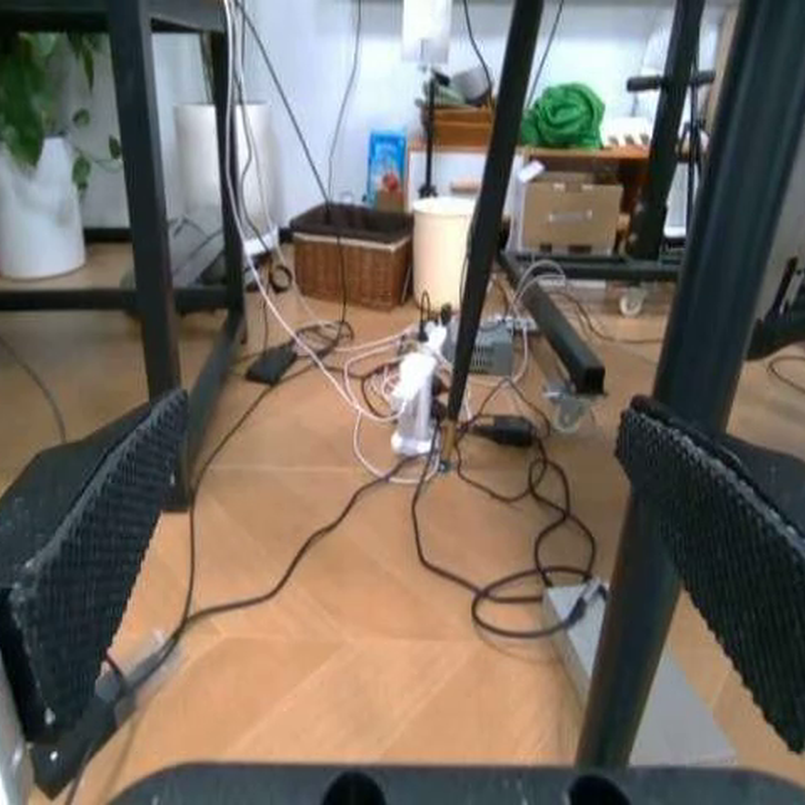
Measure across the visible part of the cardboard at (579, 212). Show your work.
True size ≈ 36.4 cm
Edges: (522, 209), (617, 215)
Size in the image = √((617 - 522)² + (215 - 209)²) = 95 px
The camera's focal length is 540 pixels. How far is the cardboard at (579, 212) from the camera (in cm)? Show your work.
Distance from the camera = focal length × true size / size in the image = 540 × 36.4 / 95 = 206.9 cm
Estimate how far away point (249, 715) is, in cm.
73.3
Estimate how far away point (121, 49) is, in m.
0.80
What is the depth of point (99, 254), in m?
2.46
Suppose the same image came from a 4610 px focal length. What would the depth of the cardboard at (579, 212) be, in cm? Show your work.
Distance from the camera = focal length × true size / size in the image = 4610 × 36.4 / 95 = 1766.4 cm
